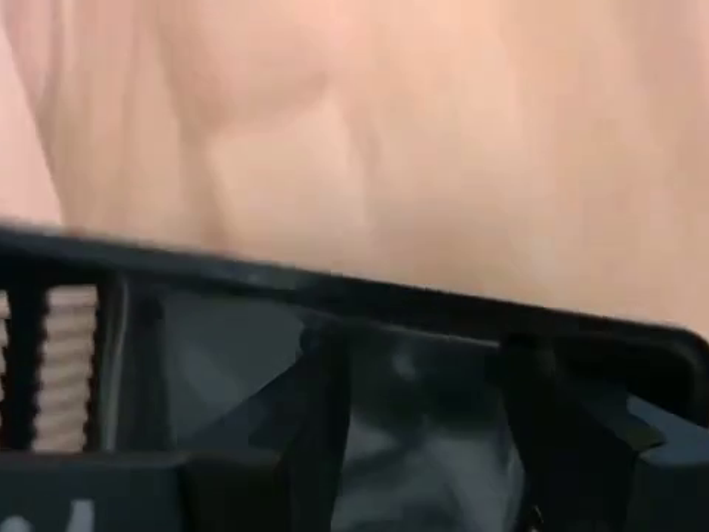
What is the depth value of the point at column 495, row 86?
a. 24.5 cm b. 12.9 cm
b. 12.9 cm
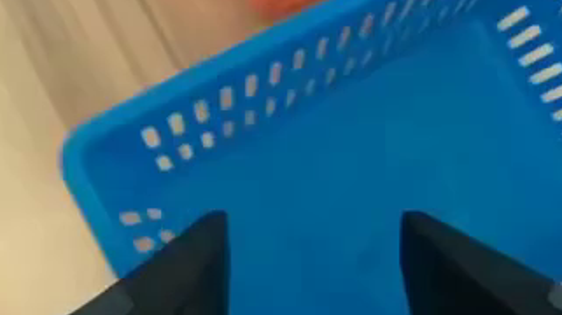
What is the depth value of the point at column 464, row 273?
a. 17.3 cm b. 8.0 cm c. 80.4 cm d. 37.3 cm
b. 8.0 cm
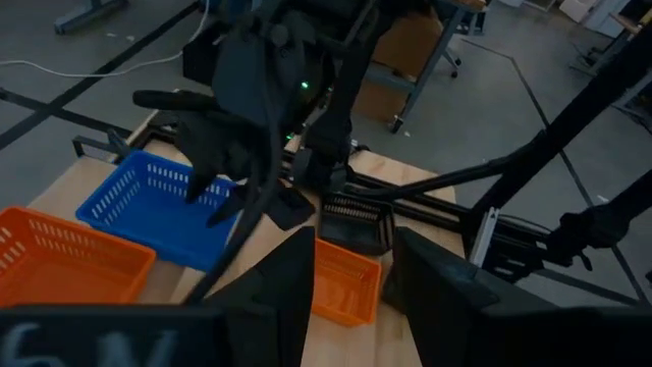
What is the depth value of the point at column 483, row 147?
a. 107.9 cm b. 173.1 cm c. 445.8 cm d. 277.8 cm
d. 277.8 cm
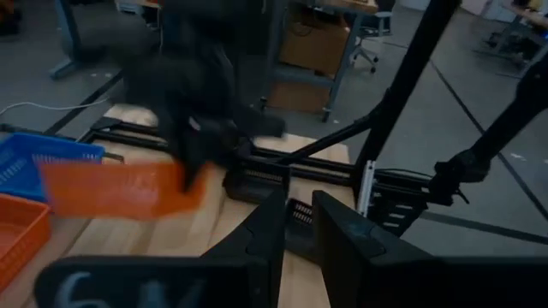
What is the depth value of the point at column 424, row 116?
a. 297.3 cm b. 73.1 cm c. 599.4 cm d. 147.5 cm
a. 297.3 cm
